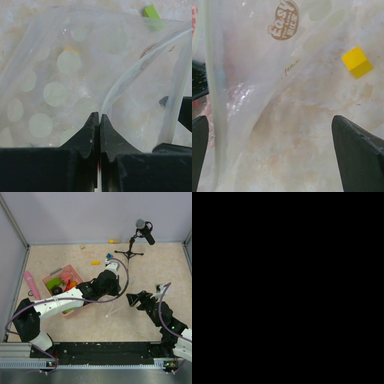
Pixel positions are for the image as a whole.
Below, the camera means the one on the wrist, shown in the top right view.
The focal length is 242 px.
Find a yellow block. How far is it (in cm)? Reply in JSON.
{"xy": [356, 61], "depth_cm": 28.8}
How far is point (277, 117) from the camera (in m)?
0.365
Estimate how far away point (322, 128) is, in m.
0.310
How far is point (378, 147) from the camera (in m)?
0.097
